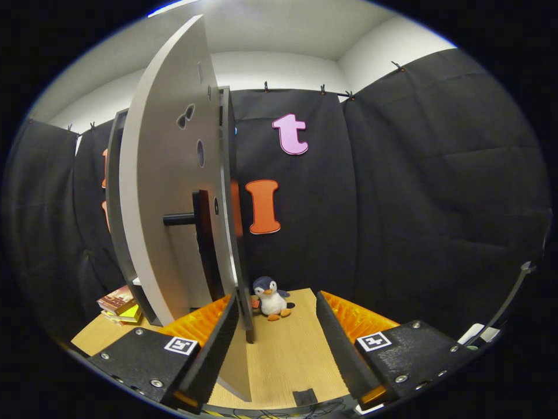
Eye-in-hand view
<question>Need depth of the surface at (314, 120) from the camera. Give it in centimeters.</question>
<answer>Around 86.4cm.</answer>
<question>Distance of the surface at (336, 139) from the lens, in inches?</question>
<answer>Somewhere near 34.3in.</answer>
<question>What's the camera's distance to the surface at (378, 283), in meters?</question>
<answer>I'd estimate 0.785m.</answer>
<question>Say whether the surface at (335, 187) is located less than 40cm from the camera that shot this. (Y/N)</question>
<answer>N.</answer>
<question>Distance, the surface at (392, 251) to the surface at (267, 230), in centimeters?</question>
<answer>Approximately 59.7cm.</answer>
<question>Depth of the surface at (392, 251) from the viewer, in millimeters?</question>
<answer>About 724mm.</answer>
